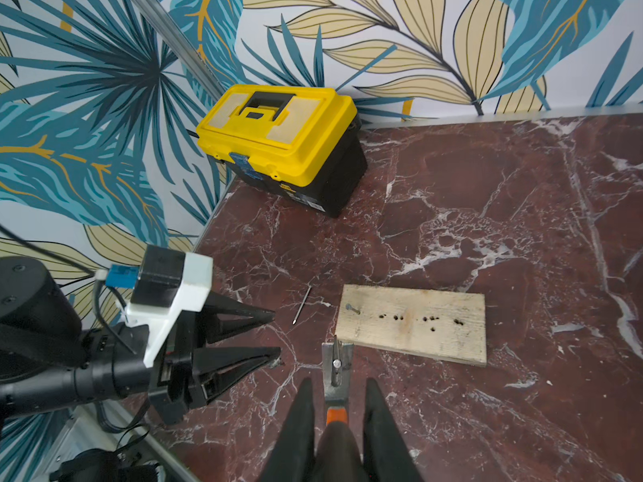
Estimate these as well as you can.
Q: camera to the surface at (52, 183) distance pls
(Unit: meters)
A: 0.553 meters
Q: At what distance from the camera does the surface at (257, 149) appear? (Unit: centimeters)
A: 47.7 centimeters
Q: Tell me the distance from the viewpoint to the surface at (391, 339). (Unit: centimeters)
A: 36.8 centimeters
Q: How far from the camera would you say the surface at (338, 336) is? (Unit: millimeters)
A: 406 millimeters
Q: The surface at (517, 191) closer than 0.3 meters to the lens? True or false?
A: false
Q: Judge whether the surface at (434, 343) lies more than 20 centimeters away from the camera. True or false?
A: true
